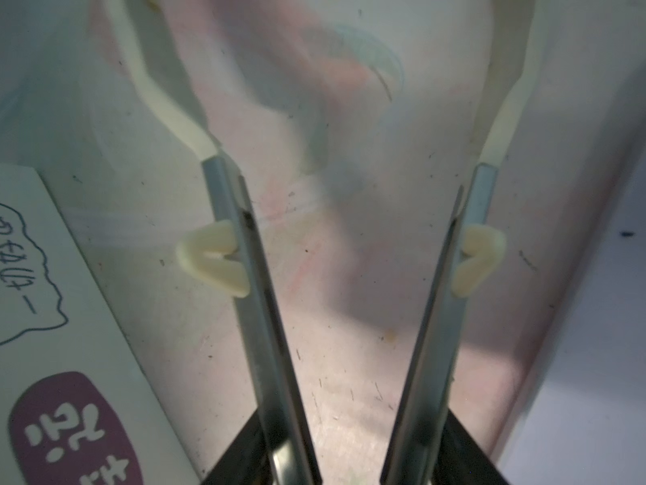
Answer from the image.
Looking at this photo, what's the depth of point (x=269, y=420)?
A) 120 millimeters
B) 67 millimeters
B
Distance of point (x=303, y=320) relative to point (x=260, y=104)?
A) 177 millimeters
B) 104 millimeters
B
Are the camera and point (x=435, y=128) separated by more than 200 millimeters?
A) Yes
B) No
B
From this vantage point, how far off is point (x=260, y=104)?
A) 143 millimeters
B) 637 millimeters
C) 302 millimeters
A
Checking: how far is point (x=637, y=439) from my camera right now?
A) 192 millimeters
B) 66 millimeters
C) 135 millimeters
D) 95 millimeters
D
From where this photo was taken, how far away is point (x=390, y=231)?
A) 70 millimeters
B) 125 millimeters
B
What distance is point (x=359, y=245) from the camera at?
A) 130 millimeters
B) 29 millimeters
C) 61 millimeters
A
